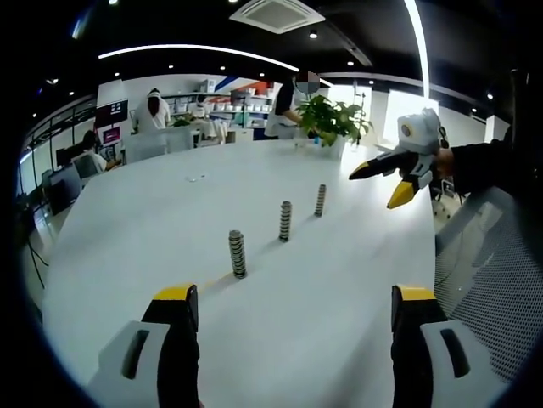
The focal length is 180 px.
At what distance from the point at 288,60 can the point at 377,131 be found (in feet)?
9.70

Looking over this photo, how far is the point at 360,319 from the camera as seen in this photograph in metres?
0.15

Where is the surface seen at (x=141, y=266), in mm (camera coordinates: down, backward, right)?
(75, -172, -191)

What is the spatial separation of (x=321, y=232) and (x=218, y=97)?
4459 millimetres

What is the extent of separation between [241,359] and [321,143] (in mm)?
836

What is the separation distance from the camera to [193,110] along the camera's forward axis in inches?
116.87

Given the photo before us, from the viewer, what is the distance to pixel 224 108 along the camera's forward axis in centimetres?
351.1

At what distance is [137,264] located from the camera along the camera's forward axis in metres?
0.17

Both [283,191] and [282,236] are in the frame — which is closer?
[282,236]

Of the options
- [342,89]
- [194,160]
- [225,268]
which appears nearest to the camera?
[225,268]

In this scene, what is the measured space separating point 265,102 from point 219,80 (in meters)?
1.42

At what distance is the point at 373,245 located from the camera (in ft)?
0.88

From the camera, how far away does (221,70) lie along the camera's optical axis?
324.2cm

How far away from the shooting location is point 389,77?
2979mm

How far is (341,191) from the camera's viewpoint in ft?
1.56

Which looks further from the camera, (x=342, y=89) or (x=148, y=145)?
(x=342, y=89)

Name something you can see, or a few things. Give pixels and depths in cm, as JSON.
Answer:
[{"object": "green plant", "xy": [332, 118], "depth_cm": 72.0}]

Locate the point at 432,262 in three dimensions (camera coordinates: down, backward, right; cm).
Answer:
(9.2, -22.5, 25.7)
